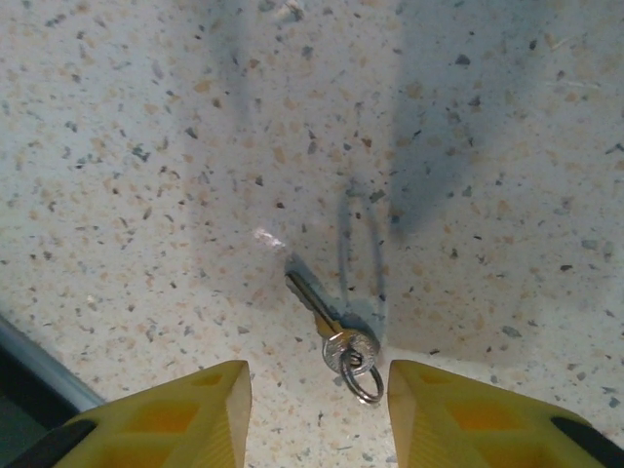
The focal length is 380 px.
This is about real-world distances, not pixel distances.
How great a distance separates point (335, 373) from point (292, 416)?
0.022 m

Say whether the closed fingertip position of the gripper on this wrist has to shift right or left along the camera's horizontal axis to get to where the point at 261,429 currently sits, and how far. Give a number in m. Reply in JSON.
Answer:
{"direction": "left", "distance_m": 0.018}

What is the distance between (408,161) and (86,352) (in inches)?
4.91

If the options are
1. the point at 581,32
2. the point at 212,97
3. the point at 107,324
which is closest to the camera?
the point at 581,32

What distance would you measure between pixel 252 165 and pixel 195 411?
0.197 ft

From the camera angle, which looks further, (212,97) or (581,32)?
(212,97)

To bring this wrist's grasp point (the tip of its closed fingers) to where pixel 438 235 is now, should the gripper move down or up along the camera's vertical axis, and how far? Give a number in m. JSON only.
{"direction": "up", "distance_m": 0.035}

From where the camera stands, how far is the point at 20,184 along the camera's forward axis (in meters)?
0.122

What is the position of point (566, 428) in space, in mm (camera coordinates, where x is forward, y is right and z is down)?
(60, 40, 30)

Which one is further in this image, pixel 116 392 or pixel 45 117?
pixel 116 392

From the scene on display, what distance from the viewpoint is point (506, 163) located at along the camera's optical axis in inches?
3.34

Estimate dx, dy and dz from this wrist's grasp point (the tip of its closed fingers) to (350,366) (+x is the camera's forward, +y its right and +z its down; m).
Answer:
(0.013, 0.009, 0.001)

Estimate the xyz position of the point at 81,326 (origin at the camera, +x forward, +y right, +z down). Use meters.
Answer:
(0.130, -0.080, 0.030)

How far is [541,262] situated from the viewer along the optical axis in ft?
0.289

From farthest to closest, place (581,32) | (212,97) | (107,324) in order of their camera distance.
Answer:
1. (107,324)
2. (212,97)
3. (581,32)

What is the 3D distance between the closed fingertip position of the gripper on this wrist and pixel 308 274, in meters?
0.027

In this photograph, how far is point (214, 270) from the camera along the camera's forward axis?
0.111 m

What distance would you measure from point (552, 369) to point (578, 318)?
0.048ft

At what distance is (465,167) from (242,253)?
0.203 feet

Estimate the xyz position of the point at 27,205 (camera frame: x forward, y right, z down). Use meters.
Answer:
(0.123, -0.093, -0.011)

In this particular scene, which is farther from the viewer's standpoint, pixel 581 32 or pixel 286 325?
pixel 286 325

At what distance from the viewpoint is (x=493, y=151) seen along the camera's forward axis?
0.085 m

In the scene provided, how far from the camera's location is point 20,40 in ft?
0.356

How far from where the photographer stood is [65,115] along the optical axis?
0.111 metres

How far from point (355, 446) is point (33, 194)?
0.128 metres

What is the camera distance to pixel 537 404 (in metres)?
0.068

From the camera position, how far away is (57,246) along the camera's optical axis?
12.4cm
